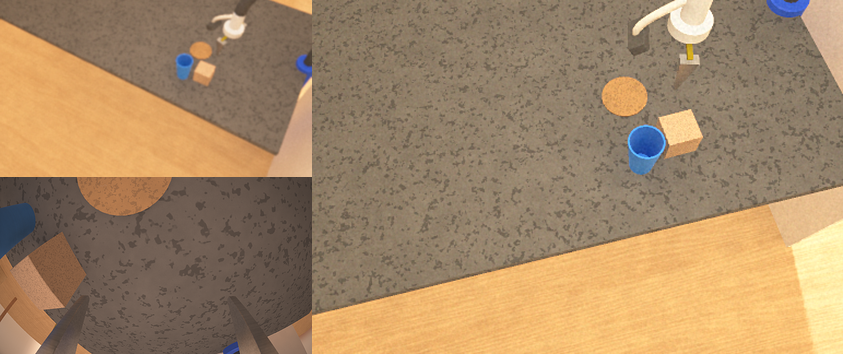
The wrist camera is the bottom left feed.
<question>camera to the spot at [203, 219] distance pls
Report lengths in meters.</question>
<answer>0.129m</answer>
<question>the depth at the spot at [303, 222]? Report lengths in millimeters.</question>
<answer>111mm</answer>
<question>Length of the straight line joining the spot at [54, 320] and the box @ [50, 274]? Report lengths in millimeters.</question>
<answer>231mm</answer>
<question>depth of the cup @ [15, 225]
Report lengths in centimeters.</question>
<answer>9.2cm</answer>
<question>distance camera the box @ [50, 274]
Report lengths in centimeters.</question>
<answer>11.1cm</answer>
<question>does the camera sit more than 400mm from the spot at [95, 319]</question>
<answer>no</answer>
